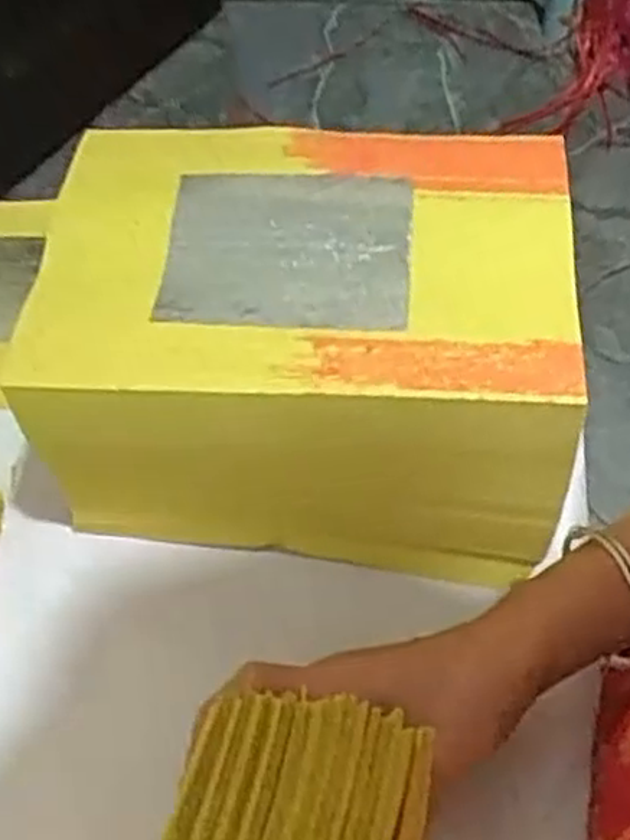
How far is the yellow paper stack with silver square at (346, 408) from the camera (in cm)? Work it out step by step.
Endpoints: (5, 357), (584, 357)
Actual size: about 27.2 cm
Apparent size = 584 - 5 = 579 px
Focal length: about 1000 px
Distance = focal length * actual size / apparent size = 1000 * 27.2 / 579 = 47.0 cm
